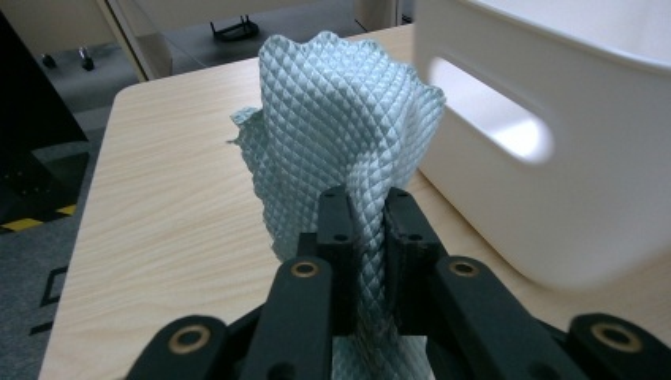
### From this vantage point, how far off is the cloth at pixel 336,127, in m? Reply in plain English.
Seen from the camera, the cloth at pixel 336,127 lies at a depth of 0.102 m.

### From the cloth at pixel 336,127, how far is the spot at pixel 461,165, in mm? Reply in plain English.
The straight-line distance between the cloth at pixel 336,127 and the spot at pixel 461,165 is 162 mm.

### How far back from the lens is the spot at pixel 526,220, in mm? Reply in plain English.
The spot at pixel 526,220 lies at roughly 202 mm from the camera.

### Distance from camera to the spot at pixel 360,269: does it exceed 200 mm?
No.

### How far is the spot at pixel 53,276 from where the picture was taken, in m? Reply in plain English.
The spot at pixel 53,276 lies at roughly 1.017 m from the camera.

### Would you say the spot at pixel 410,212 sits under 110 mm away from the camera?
Yes.

